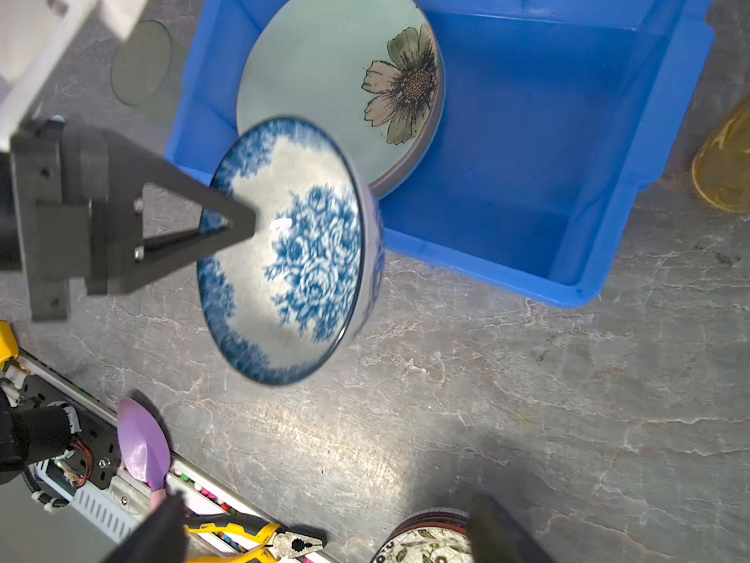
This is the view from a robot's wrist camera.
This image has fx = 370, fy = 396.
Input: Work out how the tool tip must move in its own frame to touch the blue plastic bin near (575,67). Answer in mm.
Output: It needs 214 millimeters right, 116 millimeters up and 301 millimeters forward.
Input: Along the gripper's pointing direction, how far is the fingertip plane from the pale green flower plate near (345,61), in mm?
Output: The pale green flower plate near (345,61) is 357 millimeters ahead.
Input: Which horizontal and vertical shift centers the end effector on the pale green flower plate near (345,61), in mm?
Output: Adjust 22 millimeters right and 125 millimeters up.
